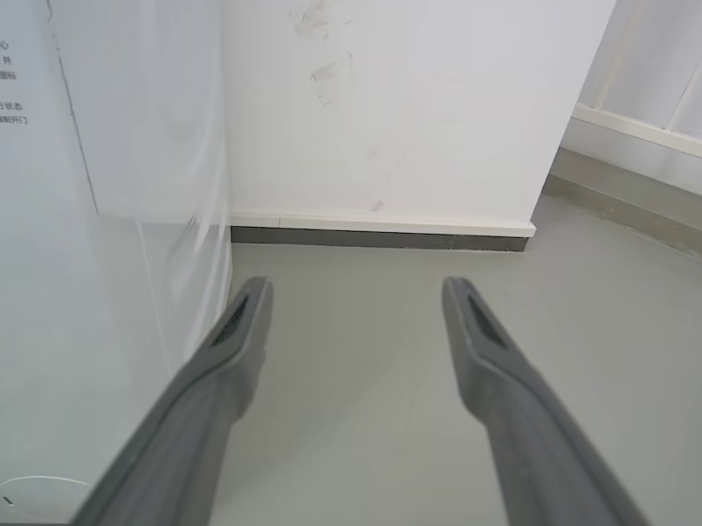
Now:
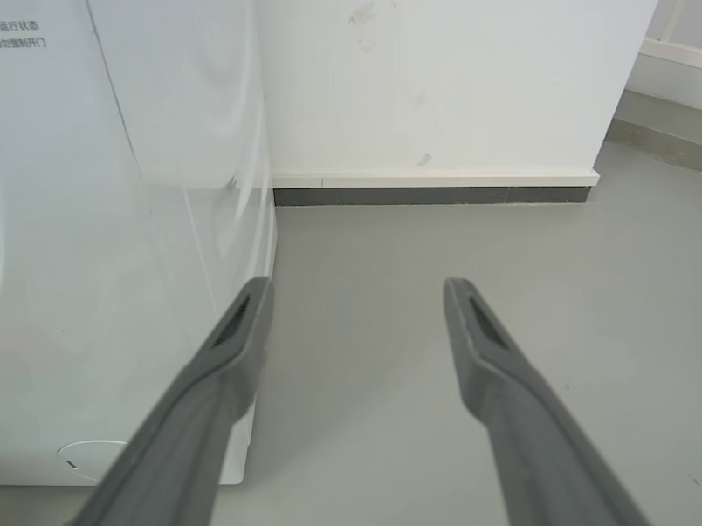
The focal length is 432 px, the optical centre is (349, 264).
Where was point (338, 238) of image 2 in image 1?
[292, 277]
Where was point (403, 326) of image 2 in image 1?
[350, 365]
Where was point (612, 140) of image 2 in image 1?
[549, 194]
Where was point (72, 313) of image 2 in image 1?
[25, 350]
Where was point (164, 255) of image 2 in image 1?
[119, 300]
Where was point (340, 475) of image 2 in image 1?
[281, 512]
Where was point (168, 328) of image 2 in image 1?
[118, 366]
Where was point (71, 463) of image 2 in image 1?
[7, 499]
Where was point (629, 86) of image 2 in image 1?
[565, 146]
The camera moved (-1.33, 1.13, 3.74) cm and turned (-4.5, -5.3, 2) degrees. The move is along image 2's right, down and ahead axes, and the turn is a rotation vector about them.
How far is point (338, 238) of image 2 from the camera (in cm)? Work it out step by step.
Same point in image 1: (292, 277)
Lens distortion: small
Without the rotation = (292, 277) rotated by (4.5, 5.3, -2) degrees = (332, 244)
Shift in x = 332 − 338 = -6 px, too small to triangulate
Depth ≈ 86.8 cm
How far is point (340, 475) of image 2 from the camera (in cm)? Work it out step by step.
Same point in image 1: (281, 512)
Lens distortion: small
Without the rotation = (281, 512) rotated by (4.5, 5.3, -2) degrees = (331, 468)
Shift in x = 331 − 340 = -9 px, too small to triangulate
Depth ≈ 51.8 cm
